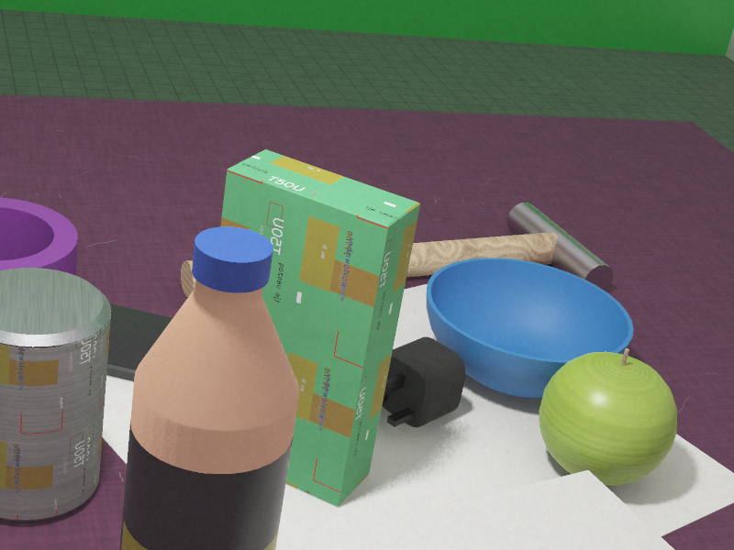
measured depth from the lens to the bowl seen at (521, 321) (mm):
885
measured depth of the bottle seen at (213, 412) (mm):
488
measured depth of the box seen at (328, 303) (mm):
646
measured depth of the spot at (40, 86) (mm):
3182
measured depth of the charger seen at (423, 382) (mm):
751
